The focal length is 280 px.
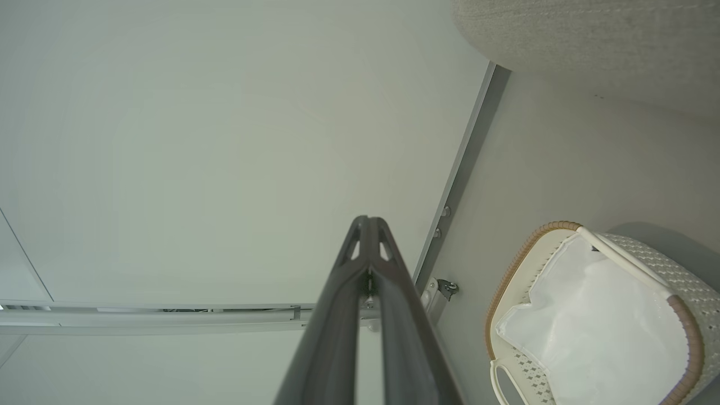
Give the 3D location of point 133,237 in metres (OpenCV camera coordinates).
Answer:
(-0.638, 0.042, 0.742)

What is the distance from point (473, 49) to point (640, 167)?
0.411 metres

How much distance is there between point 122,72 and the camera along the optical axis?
0.539 meters

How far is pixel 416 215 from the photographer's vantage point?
2.737ft

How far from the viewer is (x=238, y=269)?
86.2 cm

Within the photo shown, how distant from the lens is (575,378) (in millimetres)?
417

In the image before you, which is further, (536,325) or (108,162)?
(108,162)

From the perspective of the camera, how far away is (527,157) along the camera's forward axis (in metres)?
0.640

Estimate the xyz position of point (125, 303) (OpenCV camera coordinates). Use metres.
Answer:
(-0.780, 0.268, 0.870)

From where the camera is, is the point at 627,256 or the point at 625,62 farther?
the point at 627,256

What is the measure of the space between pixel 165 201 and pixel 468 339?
36.42 inches

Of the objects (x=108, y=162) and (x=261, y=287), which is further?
(x=261, y=287)

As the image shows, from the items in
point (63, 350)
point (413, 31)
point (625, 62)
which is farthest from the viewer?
point (63, 350)

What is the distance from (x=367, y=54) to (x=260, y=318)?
86.2cm

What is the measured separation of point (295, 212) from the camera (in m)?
0.786

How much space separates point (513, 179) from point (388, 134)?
333 millimetres

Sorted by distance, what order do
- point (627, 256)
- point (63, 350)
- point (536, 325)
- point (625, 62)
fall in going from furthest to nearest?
point (63, 350) → point (536, 325) → point (627, 256) → point (625, 62)

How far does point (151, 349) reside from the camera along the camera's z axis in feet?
2.526

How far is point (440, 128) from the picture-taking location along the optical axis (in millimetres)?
700

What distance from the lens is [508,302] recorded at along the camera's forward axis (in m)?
0.466

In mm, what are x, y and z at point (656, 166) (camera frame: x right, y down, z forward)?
(437, -82, 383)

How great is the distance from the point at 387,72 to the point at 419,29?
106 millimetres

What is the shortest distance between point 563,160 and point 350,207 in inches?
20.23
